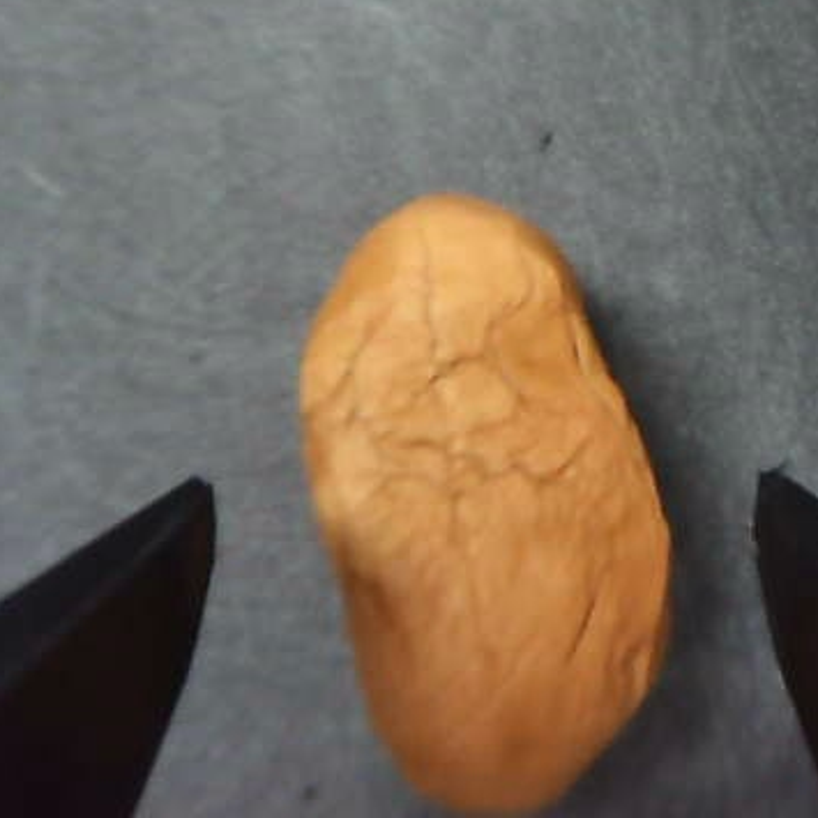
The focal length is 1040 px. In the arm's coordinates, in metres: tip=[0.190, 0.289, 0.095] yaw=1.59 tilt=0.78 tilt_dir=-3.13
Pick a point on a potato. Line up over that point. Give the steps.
Potato: at (485, 616)
Where the gripper would land: (487, 539)
Error right in the image: about 0.000 m
Error up in the image: about -0.010 m
Image right, in the arm's axes = (cos(yaw), sin(yaw)) = (cos(1.59), sin(1.59)) = (-0.019, 1.000)
Image up, in the arm's axes = (-sin(yaw), cos(yaw)) = (-1.000, -0.019)
Move = error right * image right + error up * image up = 0.000 * (-0.019, 1.000) + (-0.010) * (-1.000, -0.019) = (0.010, 0.000) m
Goal = tip + move = (0.190, 0.289) + (0.010, 0.000) = (0.200, 0.289) m
Distance to move = sqrt(0.010^2 + 0.000^2) = 0.010 m
Lined up before the move (within 0.02 m)? 0.010 < 0.02, so yes
